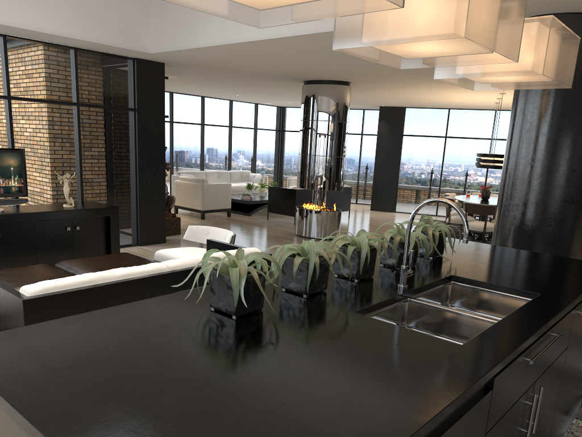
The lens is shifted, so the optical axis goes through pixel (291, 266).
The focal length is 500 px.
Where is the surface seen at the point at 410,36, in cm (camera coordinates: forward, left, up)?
(177, -42, 81)

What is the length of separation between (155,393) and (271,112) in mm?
14683

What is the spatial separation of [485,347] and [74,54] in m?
6.72

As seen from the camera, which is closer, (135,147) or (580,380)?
(580,380)

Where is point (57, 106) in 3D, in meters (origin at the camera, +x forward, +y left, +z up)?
(6.55, 3.05, 2.09)

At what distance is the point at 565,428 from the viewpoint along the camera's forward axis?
281cm

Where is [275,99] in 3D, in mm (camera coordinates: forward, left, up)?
(12918, 388, 4289)

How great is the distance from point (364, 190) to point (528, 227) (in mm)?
11001

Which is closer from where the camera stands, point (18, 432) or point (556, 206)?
point (18, 432)

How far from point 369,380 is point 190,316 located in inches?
27.8

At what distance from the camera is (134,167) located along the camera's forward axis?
7520 mm

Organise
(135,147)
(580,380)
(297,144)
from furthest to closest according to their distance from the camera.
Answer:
(297,144)
(135,147)
(580,380)

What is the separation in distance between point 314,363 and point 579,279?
1.87m

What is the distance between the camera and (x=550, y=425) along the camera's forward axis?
7.73ft

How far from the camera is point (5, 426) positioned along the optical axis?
117cm

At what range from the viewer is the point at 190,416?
1126 millimetres

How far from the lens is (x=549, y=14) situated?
383 centimetres

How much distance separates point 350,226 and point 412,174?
11.6ft

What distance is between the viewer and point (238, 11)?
5.27 feet

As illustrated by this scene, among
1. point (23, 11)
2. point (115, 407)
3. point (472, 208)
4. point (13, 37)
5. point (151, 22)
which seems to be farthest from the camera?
point (472, 208)

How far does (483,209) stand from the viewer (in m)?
8.86

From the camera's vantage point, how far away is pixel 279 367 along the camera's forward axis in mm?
1396

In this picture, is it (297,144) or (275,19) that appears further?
(297,144)
